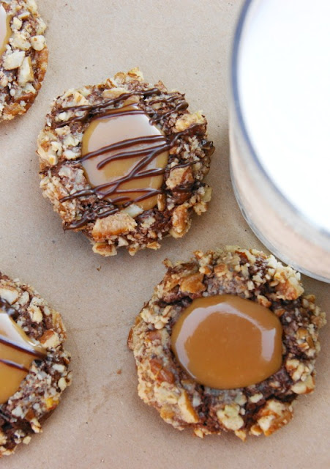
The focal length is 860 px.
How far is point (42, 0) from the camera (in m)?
0.279
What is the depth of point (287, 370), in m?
0.242
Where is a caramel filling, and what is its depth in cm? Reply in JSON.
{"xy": [227, 341], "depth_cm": 24.3}
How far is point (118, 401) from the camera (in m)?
0.262
